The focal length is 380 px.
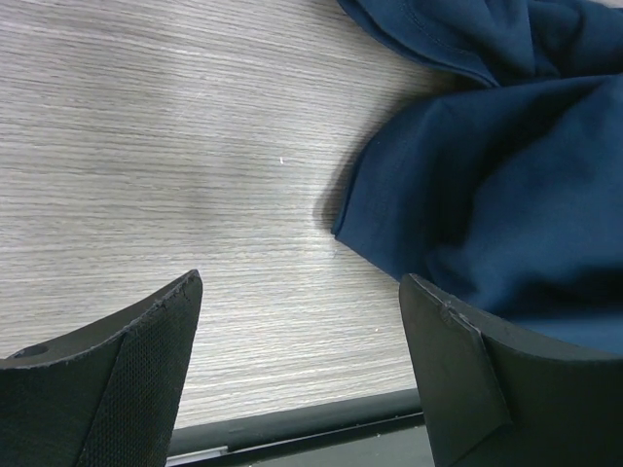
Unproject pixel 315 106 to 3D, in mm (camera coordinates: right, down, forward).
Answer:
(2, -75, 221)

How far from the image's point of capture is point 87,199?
190mm

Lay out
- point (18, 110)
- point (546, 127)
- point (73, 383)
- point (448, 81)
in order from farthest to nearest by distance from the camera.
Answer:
1. point (448, 81)
2. point (546, 127)
3. point (18, 110)
4. point (73, 383)

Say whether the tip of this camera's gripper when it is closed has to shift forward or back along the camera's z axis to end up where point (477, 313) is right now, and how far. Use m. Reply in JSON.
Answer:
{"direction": "back", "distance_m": 0.044}

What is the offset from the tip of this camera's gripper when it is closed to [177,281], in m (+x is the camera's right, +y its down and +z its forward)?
(-0.046, -0.001, -0.010)

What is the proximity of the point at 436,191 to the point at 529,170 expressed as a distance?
5.1cm

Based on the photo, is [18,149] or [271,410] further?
[271,410]

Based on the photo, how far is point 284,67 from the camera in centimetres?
20.9

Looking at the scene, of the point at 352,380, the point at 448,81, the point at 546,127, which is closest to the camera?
the point at 546,127

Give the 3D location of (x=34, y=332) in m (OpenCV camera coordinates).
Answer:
(-0.144, 0.050, 0.196)

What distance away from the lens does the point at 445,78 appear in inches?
9.76

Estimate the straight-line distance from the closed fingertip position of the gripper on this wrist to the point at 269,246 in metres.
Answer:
0.087

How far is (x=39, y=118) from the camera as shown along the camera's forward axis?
0.174 m

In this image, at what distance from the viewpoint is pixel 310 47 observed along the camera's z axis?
21.1 cm

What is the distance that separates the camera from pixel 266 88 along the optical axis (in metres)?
0.208

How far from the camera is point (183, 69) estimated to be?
191 mm

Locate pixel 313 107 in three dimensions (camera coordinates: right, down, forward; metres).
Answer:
(0.001, -0.074, 0.221)

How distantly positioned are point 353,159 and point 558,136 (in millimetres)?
109

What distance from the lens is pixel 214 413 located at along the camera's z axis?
0.816ft

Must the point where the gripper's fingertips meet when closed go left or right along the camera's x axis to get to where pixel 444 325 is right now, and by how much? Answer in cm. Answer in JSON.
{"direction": "right", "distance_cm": 4.0}

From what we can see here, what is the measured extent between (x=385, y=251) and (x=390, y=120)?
0.081m

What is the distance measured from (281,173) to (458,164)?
0.103 m

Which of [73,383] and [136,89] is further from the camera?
[136,89]

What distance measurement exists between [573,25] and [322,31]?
143mm

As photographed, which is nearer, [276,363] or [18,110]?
[18,110]

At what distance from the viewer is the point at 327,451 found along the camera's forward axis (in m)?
0.295
